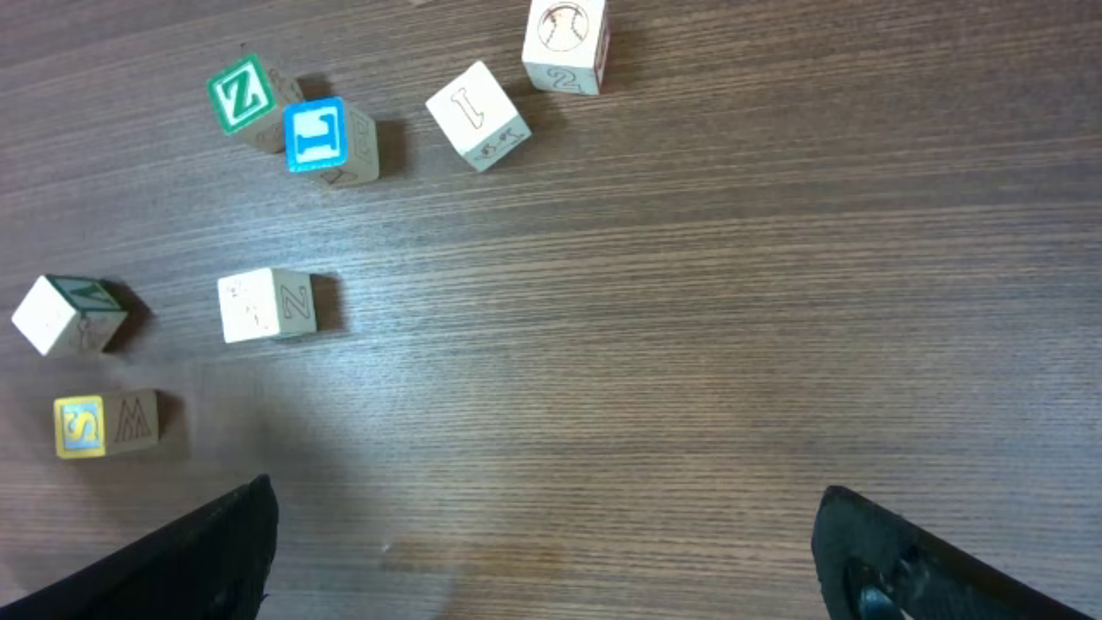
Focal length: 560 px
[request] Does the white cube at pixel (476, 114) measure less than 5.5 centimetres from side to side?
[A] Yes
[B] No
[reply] A
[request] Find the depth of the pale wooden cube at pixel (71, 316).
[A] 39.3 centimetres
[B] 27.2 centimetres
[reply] B
